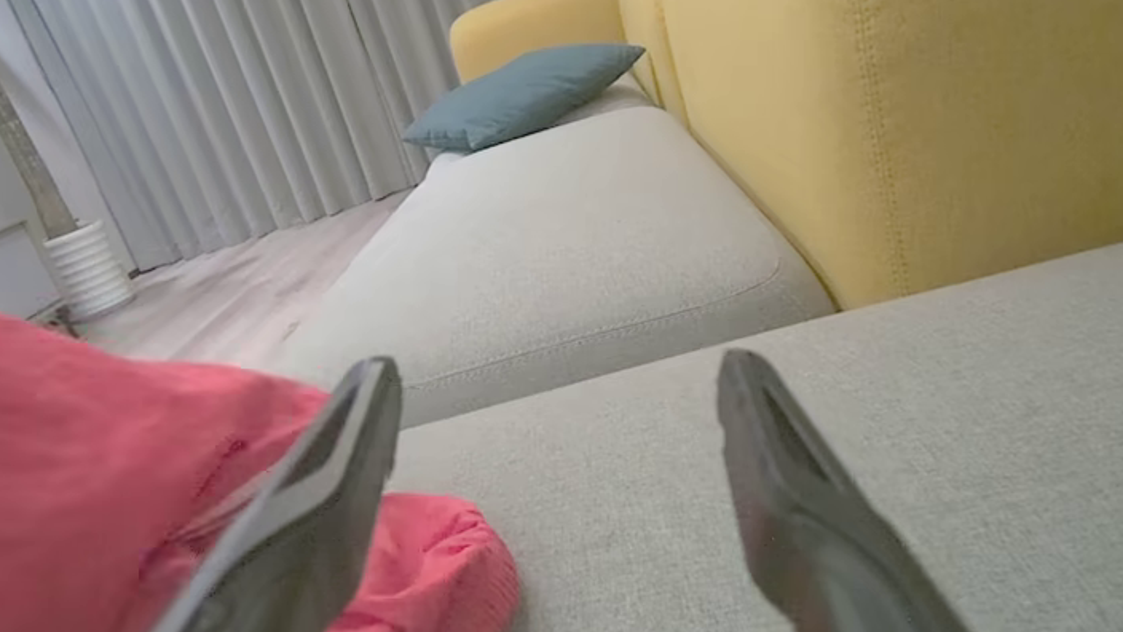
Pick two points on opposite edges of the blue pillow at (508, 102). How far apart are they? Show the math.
Physical size ≈ 51.4 cm
Endpoints: (423, 146), (626, 44)
Size in the image = sqrt((626 - 423)^2 + (146 - 44)^2) = 227 px
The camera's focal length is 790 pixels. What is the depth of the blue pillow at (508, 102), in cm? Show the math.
Distance = focal length * physical size / size in the image = 790 * 51.4 / 227 = 178.9 cm
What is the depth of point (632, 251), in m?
0.725
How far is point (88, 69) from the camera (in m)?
3.675
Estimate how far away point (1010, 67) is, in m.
0.499
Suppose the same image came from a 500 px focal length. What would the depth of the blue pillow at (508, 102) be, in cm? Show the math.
Distance = focal length * physical size / size in the image = 500 * 51.4 / 227 = 113.2 cm
